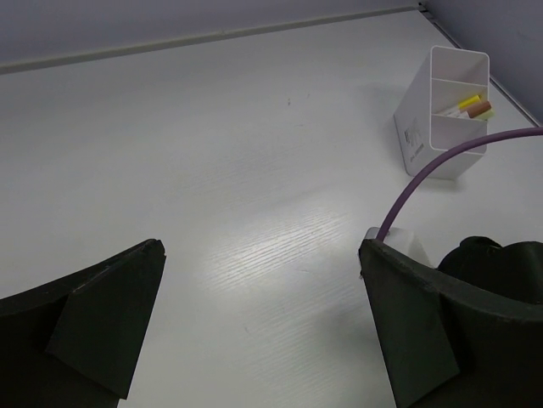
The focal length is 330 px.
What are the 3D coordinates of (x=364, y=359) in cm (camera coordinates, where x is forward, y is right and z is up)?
(38.8, 10.6, -17.7)

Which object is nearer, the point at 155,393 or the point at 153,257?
the point at 153,257

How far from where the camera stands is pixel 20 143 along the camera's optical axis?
1.514 ft

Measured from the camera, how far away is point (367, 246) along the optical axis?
0.14 m

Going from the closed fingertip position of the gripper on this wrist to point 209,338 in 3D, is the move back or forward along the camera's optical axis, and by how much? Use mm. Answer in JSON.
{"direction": "forward", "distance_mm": 225}

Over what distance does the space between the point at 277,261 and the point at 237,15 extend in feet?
1.70

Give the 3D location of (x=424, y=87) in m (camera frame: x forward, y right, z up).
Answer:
(0.500, 0.229, 0.183)

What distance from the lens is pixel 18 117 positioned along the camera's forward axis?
482 millimetres

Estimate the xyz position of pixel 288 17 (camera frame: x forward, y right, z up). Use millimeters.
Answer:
(716, 31, 415)

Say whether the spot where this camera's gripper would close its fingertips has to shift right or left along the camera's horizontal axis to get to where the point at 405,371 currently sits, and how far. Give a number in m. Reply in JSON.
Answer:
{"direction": "right", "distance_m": 0.047}

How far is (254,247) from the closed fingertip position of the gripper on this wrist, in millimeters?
289

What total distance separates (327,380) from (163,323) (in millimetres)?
197

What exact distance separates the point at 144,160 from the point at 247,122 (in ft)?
0.56

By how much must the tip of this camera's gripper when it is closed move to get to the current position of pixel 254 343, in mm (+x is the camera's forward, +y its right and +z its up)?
(229, -16, -138)

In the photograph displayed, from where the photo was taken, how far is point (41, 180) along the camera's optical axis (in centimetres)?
43.8

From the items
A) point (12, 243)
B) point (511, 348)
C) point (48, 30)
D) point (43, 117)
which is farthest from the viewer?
point (48, 30)

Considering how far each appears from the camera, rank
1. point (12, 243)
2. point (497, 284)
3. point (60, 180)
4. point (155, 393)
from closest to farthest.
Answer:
point (497, 284), point (155, 393), point (12, 243), point (60, 180)

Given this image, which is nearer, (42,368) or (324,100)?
(42,368)

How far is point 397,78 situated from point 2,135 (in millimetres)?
676

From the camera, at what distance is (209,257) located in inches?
16.56

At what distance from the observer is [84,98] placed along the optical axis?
20.40 inches

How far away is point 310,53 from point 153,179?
40.5cm

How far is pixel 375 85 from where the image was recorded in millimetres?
635

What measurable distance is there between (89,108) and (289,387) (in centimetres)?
48.6

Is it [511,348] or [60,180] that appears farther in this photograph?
[60,180]

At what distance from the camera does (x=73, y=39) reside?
56.7 centimetres

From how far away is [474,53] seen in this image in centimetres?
50.0
